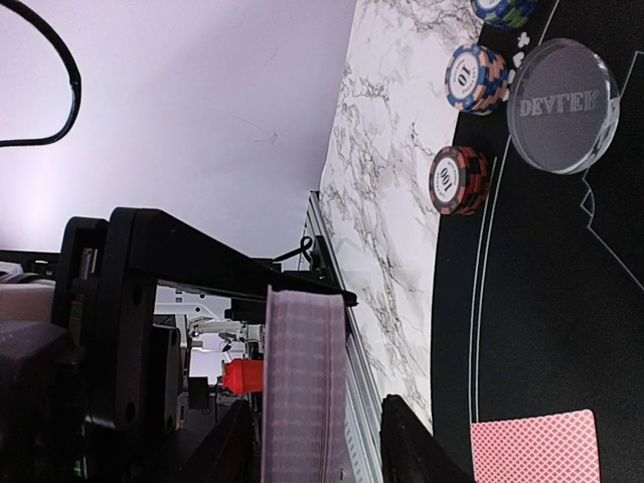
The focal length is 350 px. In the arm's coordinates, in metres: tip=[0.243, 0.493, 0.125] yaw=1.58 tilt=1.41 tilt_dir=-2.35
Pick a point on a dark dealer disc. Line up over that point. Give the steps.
Dark dealer disc: at (565, 96)
Spot straight below the gripper: (317, 414)
Gap right in the picture ~ 0.043 m
Gap up in the picture ~ 0.110 m
Picture right, in the arm's axes = (cos(yaw), sin(yaw)) = (cos(1.58), sin(1.58)) = (-0.009, 1.000)
Picture up, in the arm's axes = (-sin(yaw), cos(yaw)) = (-1.000, -0.009)
Move = gap right * picture right + gap up * picture up = 0.043 * (-0.009, 1.000) + 0.110 * (-1.000, -0.009) = (-0.110, 0.042) m
New position = tip + move = (0.243, 0.493) + (-0.110, 0.042) = (0.133, 0.535) m
Length of the move = sqrt((-0.110)**2 + 0.042**2) = 0.118 m
Lined up before the move (within 0.02 m)? 0.118 >= 0.02, so no
